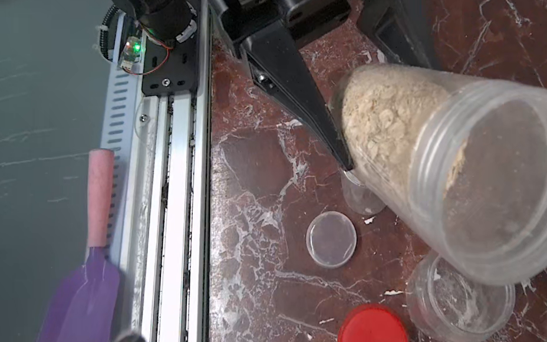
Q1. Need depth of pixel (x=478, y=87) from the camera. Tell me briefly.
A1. Roughly 5.0 inches from the viewpoint.

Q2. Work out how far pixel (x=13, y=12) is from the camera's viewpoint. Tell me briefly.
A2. Maybe 24.9 inches.

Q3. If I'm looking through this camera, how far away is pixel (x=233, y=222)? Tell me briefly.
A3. 18.7 inches.

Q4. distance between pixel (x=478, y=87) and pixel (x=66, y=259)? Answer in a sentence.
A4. That's roughly 19.2 inches.

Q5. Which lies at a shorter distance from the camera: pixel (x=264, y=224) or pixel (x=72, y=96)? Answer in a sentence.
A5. The nearer one is pixel (x=264, y=224).

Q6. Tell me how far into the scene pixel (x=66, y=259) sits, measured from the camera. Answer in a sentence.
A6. I'd estimate 19.7 inches.

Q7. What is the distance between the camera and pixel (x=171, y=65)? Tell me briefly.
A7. 21.4 inches, roughly.

